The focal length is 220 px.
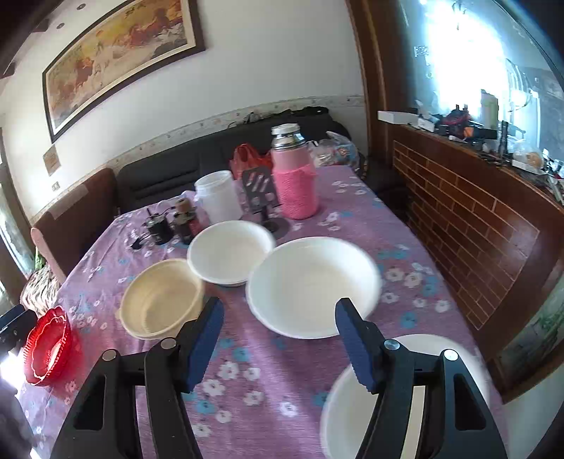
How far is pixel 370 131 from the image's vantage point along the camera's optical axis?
4.359 feet

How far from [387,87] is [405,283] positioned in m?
1.311

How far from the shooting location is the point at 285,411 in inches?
6.55

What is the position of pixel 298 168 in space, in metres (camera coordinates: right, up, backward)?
(0.037, 0.134, -0.374)

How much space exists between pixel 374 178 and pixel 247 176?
93.5cm

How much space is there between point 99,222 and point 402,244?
1.924 meters

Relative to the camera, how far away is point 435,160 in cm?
71.3

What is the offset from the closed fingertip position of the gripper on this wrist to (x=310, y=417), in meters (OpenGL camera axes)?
(0.028, -0.124, -0.022)

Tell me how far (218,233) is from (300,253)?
5.77 inches

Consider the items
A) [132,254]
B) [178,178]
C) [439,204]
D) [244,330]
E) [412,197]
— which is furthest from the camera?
[178,178]

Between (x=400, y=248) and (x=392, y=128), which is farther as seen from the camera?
(x=392, y=128)

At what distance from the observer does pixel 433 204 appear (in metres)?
0.807

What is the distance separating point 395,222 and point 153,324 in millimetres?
458

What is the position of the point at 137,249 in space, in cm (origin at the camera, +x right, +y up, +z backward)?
(-36.4, -1.4, -47.4)

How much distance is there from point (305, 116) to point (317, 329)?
58.70 inches

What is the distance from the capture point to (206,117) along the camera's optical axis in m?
1.426

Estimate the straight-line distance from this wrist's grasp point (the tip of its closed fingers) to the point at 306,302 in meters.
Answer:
0.150

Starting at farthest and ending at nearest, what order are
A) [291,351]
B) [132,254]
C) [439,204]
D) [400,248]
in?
[439,204] → [132,254] → [400,248] → [291,351]

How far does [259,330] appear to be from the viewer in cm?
24.6

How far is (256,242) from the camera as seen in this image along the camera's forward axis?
35.5cm

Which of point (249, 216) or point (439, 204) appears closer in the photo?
point (249, 216)

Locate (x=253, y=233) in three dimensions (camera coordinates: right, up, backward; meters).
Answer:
(-0.041, 0.016, -0.359)

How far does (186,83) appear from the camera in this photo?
1233 millimetres

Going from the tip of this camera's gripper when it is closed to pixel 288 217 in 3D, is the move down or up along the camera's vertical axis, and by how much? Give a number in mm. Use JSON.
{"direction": "up", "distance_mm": 90}

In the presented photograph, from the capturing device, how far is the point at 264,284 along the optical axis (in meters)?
0.268

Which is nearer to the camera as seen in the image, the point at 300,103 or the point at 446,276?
the point at 446,276

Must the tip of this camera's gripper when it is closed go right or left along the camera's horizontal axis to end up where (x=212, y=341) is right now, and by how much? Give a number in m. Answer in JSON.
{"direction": "left", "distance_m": 0.031}
